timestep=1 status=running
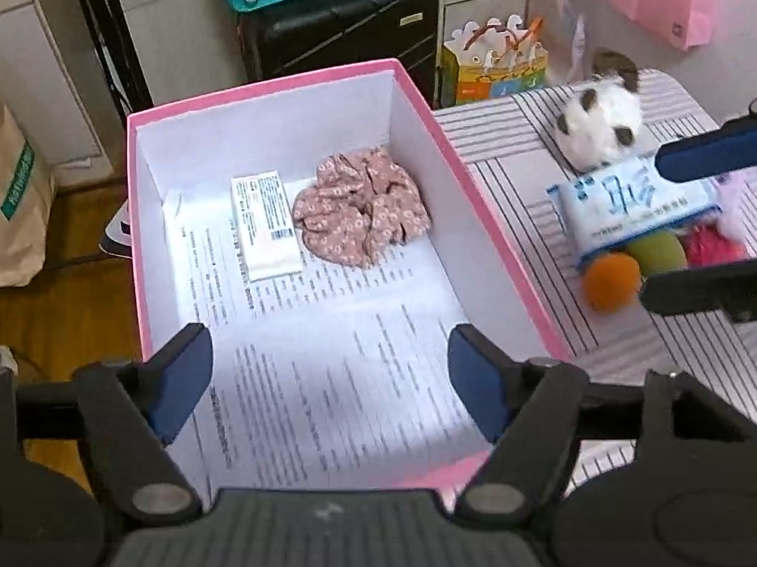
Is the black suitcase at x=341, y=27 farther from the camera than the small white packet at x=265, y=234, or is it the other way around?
the black suitcase

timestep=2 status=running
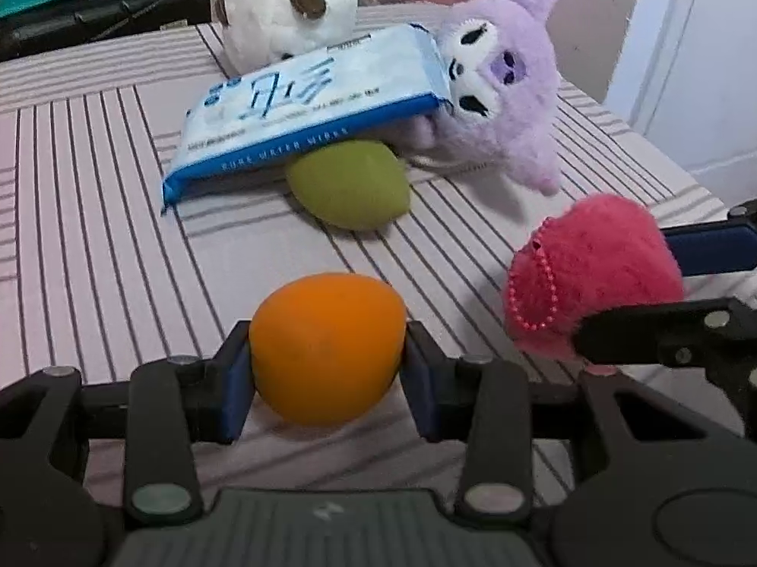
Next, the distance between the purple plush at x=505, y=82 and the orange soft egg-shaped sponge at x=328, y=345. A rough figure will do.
about 0.15 m

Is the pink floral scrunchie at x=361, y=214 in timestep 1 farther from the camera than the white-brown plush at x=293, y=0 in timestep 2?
yes

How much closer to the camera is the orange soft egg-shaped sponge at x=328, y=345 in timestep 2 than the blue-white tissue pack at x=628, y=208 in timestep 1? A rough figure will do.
0.27 m

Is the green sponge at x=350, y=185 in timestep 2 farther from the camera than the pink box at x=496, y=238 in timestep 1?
no

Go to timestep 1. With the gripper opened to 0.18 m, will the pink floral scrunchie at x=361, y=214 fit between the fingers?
yes

